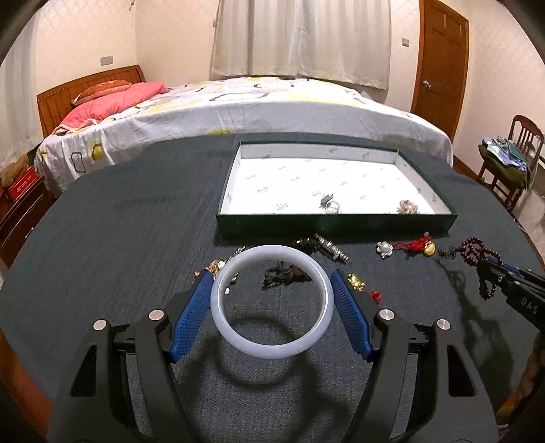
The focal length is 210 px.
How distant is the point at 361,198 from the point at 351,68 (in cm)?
184.7

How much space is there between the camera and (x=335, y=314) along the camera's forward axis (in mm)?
165

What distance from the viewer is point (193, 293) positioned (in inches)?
3.49

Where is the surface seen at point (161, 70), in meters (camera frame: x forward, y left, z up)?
(1.507, 1.137, 1.532)

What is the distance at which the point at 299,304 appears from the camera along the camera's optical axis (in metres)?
0.174

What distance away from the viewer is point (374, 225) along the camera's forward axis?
0.728 feet

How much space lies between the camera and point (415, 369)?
0.371ft

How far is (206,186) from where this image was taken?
1.029ft

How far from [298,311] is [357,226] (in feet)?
0.379

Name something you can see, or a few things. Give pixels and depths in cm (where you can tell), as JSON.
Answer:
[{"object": "tray", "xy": [422, 223], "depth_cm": 22.1}, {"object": "bangle", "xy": [271, 351]}]

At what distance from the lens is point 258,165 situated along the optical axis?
360 millimetres

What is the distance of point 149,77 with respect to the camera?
1538mm

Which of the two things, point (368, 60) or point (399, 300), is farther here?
point (368, 60)

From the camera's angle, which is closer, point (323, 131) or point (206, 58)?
point (323, 131)

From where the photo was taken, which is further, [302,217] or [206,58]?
[206,58]

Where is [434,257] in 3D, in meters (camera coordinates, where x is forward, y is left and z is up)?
(0.205, -0.205, -0.047)

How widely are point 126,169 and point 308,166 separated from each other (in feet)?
1.277

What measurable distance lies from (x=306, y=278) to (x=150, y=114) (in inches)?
28.43
